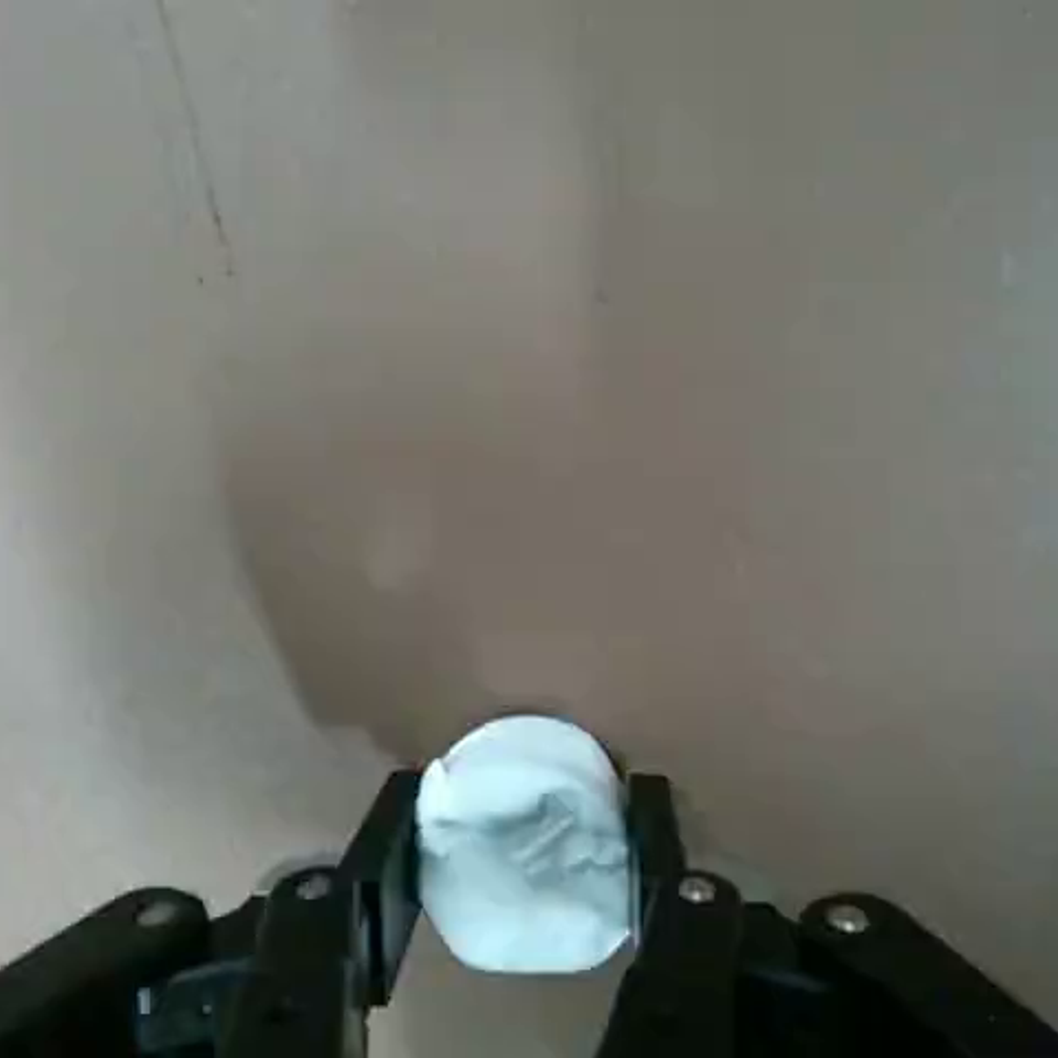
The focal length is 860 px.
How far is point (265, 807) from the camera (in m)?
0.159
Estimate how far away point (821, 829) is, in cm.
16.2
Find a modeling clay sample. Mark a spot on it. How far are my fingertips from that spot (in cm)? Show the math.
Where the fingertips would meet: at (531, 818), depth ≈ 15.6 cm
Modeling clay sample: at (521, 840), depth ≈ 13.8 cm
Forward = object depth − fingertip depth = 13.8 − 15.6 = -1.8 cm
Right of the fingertips ≈ -0.1 cm
Down from the fingertips ≈ -0.2 cm
Total distance = √(forward² + right² + down²) = √((-1.8)² + (-0.1)² + (-0.2)²) = 1.8 cm
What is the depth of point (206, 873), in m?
0.164
